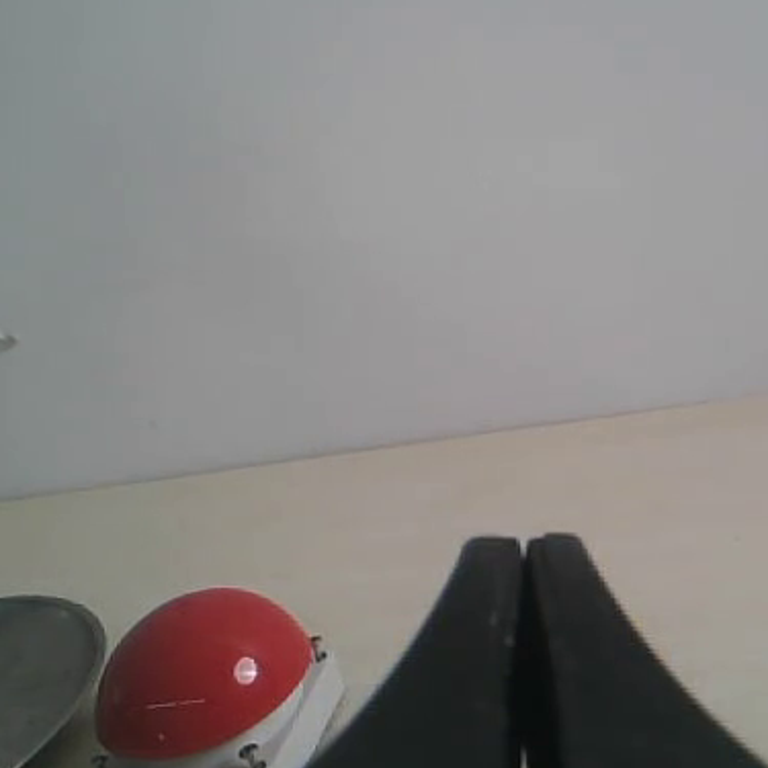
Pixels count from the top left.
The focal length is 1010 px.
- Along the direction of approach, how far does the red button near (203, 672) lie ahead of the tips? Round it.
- about 23 cm
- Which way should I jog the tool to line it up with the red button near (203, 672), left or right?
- left
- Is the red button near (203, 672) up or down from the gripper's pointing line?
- down
